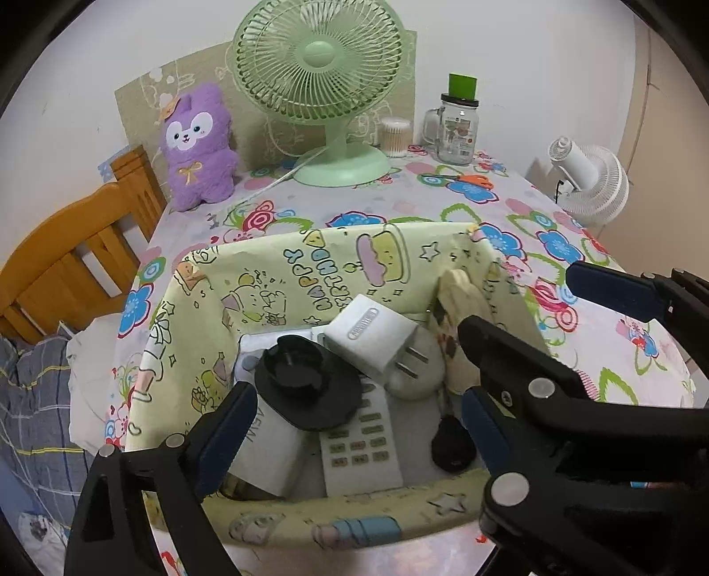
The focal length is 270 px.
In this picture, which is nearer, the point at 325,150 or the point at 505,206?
the point at 505,206

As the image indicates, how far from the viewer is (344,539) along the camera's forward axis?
0.204 ft

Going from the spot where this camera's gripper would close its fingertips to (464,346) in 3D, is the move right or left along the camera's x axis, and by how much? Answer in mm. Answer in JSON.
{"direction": "right", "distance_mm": 41}

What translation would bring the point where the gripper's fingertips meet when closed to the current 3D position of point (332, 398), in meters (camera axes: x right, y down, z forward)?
(-0.014, 0.017, 0.023)

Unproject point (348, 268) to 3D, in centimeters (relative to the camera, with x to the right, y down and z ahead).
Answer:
(-0.5, -2.6, 17.2)

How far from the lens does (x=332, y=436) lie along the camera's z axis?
0.493 ft

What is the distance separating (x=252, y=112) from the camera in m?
0.38

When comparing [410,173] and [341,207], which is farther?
[410,173]

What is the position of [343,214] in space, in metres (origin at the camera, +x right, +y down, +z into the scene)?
(-0.018, -0.123, 0.338)

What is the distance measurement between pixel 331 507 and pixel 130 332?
29.3 cm

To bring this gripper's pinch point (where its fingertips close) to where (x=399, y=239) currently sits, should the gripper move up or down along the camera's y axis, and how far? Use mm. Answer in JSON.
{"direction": "up", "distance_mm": 77}

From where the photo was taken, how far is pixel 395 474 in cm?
13.2

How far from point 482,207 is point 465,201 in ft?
0.09

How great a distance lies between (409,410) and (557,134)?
3.175 feet

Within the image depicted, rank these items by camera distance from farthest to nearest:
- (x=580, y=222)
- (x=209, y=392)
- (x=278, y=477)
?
(x=580, y=222)
(x=209, y=392)
(x=278, y=477)

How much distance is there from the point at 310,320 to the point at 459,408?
0.416 feet

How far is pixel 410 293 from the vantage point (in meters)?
0.19

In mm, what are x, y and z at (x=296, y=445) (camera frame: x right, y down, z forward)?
(-36, 79, 143)

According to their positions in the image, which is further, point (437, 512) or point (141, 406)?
point (141, 406)

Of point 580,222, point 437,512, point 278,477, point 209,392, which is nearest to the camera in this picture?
point 437,512

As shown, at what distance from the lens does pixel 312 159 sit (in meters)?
0.42

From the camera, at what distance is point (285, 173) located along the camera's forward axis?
0.44 meters

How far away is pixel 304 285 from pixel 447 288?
94 mm

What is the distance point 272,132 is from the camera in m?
0.43

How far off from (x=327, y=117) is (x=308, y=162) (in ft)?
0.41

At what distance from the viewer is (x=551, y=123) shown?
533 millimetres

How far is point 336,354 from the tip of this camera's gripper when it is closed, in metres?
0.04
